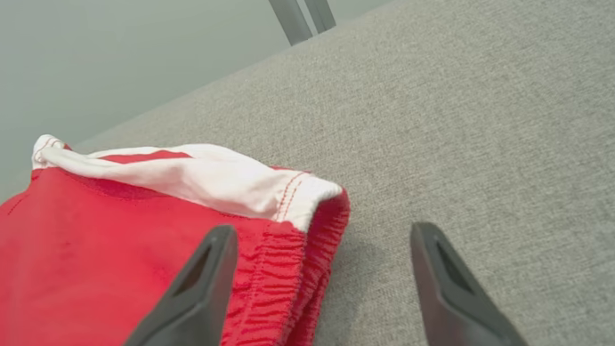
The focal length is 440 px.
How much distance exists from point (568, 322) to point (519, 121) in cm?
9.3

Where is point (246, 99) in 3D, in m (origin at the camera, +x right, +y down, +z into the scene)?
(-0.043, -0.052, 0.318)

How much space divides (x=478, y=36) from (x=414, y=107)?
0.216ft

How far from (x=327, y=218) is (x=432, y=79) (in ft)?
0.383

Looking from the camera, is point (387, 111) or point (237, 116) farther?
point (237, 116)

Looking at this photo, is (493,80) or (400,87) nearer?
(493,80)

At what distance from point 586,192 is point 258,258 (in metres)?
0.115

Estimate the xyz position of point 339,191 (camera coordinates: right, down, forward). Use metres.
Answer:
(0.011, 0.007, 0.155)

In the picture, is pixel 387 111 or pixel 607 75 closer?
pixel 607 75

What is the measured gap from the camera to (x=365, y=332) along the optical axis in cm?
14.7

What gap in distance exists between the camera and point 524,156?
0.173m

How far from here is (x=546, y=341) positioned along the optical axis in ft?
0.404

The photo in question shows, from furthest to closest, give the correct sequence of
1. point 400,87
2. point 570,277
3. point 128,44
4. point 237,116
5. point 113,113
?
point 113,113 > point 128,44 > point 237,116 > point 400,87 > point 570,277

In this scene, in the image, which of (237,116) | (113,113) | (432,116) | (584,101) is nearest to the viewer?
(584,101)

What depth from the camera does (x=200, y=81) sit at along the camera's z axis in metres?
0.723

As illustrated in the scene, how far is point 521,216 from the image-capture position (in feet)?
0.508

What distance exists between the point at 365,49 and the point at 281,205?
182mm

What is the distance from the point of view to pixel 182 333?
7.6 centimetres

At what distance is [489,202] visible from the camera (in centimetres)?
16.4

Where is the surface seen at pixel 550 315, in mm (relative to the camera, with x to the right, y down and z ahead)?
(73, 43, 128)

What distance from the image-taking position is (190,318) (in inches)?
3.08

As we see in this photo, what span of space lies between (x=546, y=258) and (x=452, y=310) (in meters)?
0.080

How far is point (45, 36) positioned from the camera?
661 millimetres
